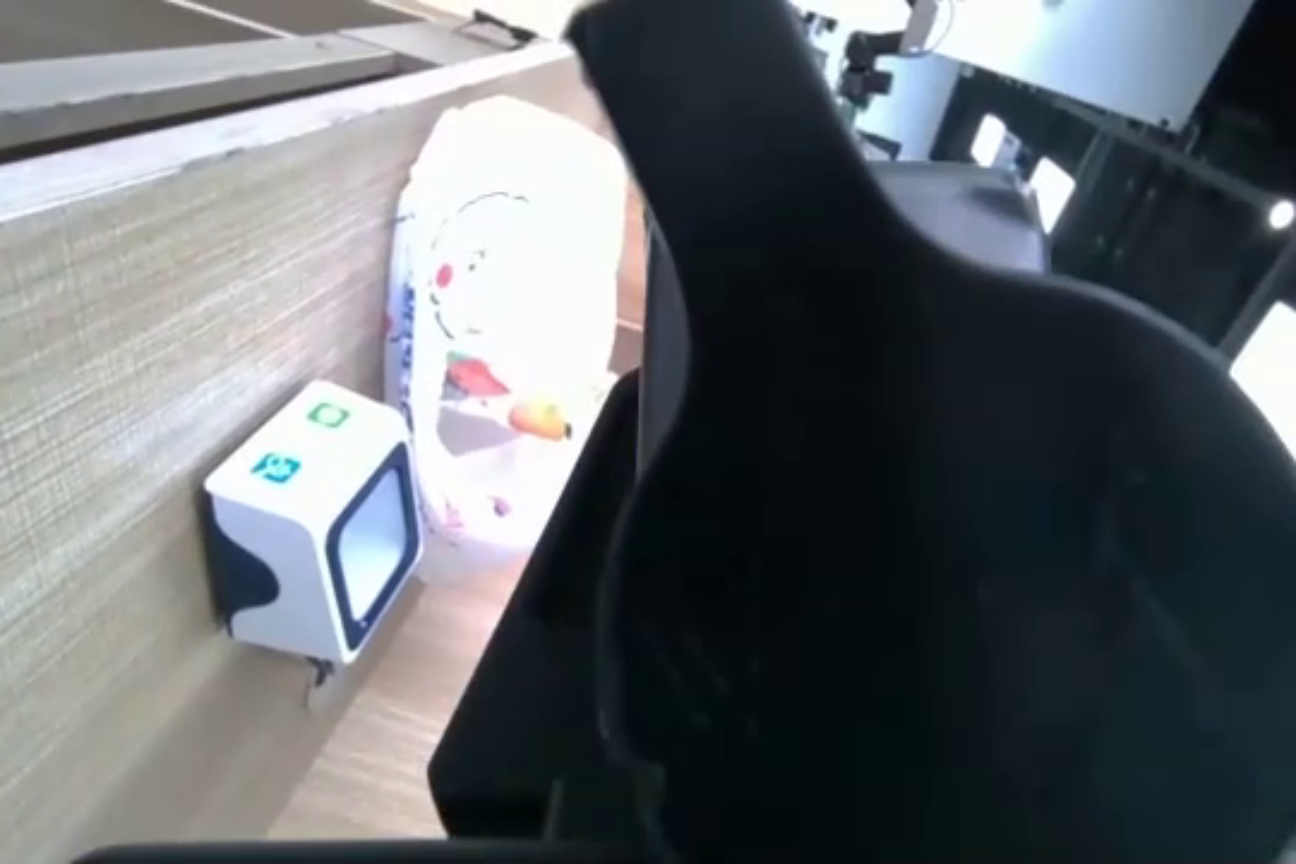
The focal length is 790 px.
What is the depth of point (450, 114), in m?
0.475
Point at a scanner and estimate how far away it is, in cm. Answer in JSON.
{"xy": [318, 553], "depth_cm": 36.3}
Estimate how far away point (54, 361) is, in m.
0.242
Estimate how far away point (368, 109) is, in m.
0.390
